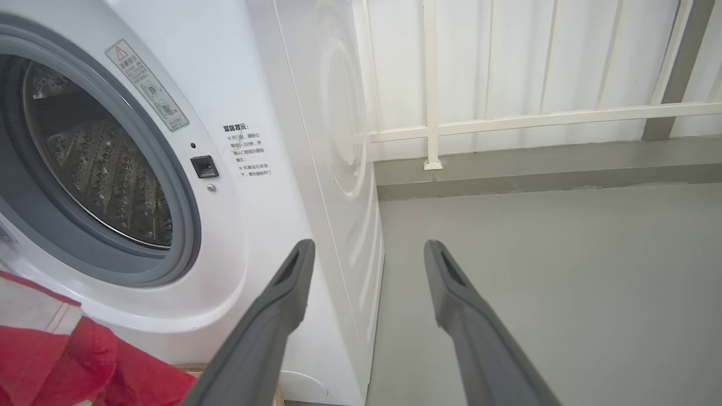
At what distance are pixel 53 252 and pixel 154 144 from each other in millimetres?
306

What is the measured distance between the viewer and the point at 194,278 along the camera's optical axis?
0.376 meters

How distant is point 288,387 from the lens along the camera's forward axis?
460 millimetres

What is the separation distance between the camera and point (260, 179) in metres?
0.250

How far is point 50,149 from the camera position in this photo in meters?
0.471

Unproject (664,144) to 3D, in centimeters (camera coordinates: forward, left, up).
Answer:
(102.8, -120.1, 31.4)

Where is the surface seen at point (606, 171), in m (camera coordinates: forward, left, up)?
(0.949, -0.873, 0.188)

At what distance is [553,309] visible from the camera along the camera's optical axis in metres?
0.604

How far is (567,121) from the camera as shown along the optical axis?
1.030 metres

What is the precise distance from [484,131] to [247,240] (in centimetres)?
108.7

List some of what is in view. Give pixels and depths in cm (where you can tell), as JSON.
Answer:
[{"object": "white railing", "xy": [508, 119], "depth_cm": 106.7}, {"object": "washing machine", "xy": [254, 226], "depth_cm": 28.2}, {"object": "clothes", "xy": [57, 361]}]

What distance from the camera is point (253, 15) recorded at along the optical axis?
192 millimetres

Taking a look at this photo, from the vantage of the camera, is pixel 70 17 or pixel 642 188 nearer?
pixel 70 17

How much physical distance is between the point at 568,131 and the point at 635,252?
660 millimetres

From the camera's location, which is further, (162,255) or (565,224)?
(565,224)

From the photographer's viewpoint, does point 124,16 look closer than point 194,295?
Yes

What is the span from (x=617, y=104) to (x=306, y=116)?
1320mm

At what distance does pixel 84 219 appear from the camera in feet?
1.461
